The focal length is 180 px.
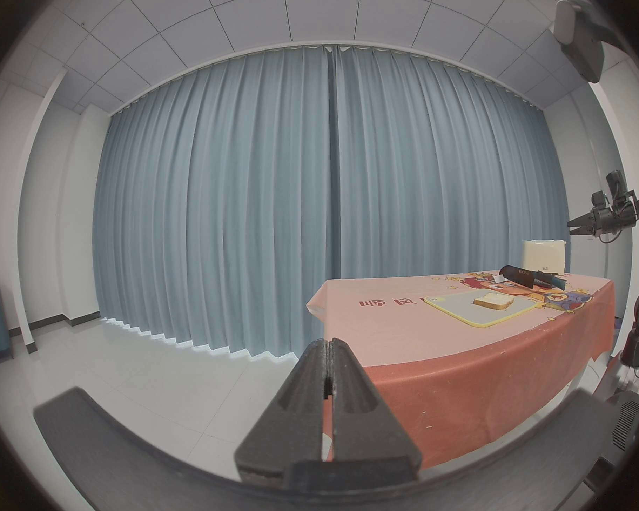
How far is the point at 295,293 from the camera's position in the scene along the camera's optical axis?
1.27m

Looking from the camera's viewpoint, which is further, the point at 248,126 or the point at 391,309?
the point at 248,126

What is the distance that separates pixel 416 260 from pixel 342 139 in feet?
3.39

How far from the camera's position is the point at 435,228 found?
1221 millimetres

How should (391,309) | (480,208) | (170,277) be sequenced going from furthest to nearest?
(170,277) → (480,208) → (391,309)

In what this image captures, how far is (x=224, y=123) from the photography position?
1218 mm

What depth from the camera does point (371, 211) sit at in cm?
120.9

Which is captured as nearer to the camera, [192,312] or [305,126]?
[305,126]

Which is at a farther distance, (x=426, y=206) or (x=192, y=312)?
(x=192, y=312)

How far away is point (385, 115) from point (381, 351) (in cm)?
161.3

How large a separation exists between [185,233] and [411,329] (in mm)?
1629

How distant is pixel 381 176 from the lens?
1246mm

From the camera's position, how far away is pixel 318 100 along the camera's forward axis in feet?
3.83

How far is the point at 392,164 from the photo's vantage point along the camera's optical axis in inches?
46.50

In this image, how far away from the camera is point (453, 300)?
400 millimetres

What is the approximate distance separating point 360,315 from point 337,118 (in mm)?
1395

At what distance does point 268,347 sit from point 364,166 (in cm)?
159.9

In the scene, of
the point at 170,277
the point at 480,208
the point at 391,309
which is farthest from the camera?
the point at 170,277

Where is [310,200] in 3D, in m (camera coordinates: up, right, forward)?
(0.376, -0.060, 1.223)

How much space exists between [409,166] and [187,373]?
225.1cm

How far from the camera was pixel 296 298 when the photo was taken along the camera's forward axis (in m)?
1.28

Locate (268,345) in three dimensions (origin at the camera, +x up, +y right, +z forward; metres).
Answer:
(-0.749, -0.418, 1.395)

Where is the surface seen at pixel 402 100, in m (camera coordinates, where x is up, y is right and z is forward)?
(1.312, 0.701, 1.151)
